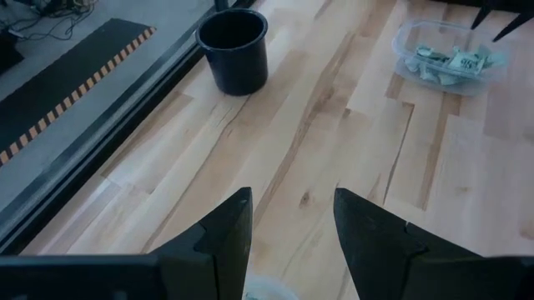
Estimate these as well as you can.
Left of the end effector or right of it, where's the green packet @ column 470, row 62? My answer: right.
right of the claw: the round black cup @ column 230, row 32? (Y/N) N.
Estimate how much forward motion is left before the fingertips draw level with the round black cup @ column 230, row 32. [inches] 14.4 in or so.
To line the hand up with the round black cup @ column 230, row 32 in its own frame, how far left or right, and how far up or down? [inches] The gripper should go 2.8 in left and 3.5 in up.
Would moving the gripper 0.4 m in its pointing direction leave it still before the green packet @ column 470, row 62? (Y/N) N.
